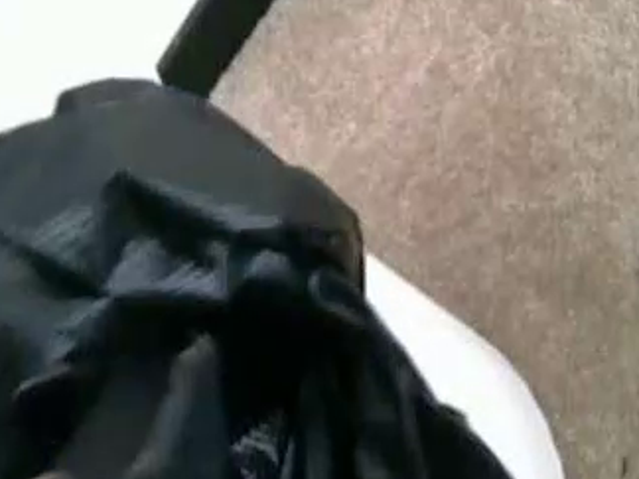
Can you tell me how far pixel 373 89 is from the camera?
0.483 meters

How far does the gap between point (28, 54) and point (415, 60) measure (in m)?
0.311

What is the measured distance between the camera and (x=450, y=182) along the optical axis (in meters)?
0.419

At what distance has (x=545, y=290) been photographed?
1.168 ft

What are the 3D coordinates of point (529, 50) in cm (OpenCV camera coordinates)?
(13.2, -8.9, 39.8)

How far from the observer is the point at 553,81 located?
38.2cm

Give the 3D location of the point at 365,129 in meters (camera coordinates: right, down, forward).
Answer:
(0.036, -0.060, 0.481)

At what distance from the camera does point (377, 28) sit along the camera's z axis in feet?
1.617

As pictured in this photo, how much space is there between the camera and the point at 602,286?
1.094 feet

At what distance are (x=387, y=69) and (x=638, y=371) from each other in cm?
24.7

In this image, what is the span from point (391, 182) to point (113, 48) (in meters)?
0.266

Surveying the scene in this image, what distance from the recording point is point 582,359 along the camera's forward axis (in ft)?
1.091

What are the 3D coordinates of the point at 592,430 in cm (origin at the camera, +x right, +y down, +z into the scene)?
(14.5, 7.6, 32.1)

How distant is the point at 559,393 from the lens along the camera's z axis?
33.7cm

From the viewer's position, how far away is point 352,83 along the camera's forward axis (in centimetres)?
50.0
